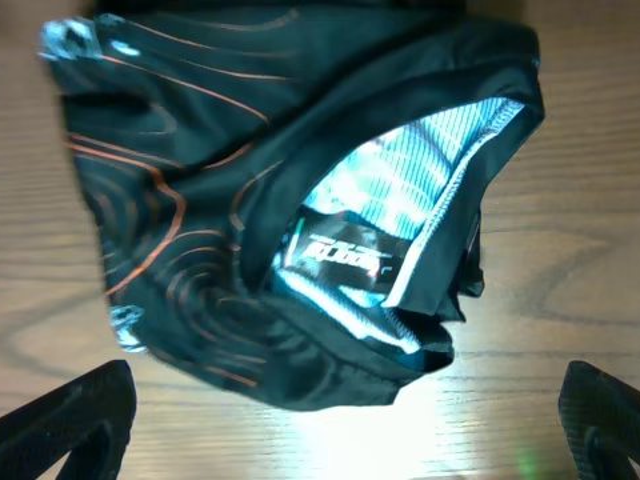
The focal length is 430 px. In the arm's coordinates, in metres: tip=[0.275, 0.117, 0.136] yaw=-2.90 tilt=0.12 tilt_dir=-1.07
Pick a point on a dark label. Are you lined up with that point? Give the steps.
Dark label: at (339, 251)
Going straight down, the gripper lands at: (353, 247)
Error right in the picture: about -0.006 m
Error up in the picture: about -0.002 m
Picture right, in the arm's axes = (cos(yaw), sin(yaw)) = (cos(-2.90), sin(-2.90)) = (-0.971, -0.239)
Picture up, in the arm's axes = (-sin(yaw), cos(yaw)) = (0.239, -0.971)
Move = error right * picture right + error up * picture up = -0.006 * (-0.971, -0.239) + (-0.002) * (0.239, -0.971) = (0.005, 0.003) m
Goal = tip + move = (0.275, 0.117) + (0.005, 0.003) = (0.280, 0.120) m
Distance to move = sqrt(0.005^2 + 0.003^2) = 0.006 m
Lined up (within 0.02 m)? 0.006 < 0.02, so yes
